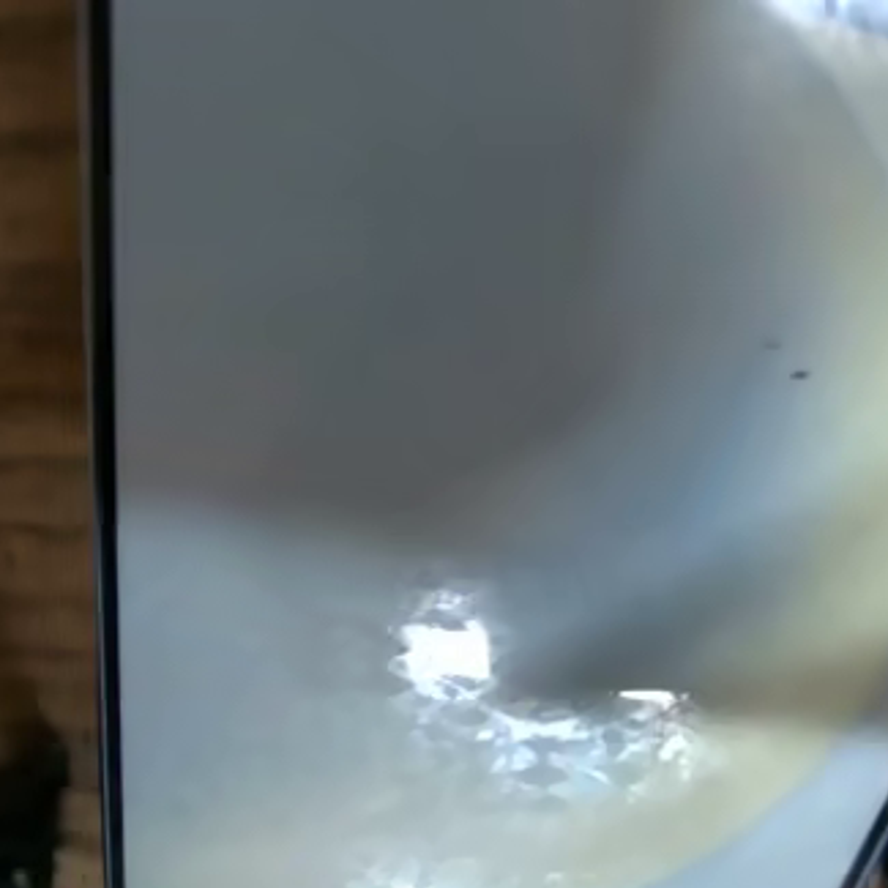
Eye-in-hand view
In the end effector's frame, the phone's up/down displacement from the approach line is 5.6 centimeters up.
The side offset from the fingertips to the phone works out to 1.2 centimeters right.
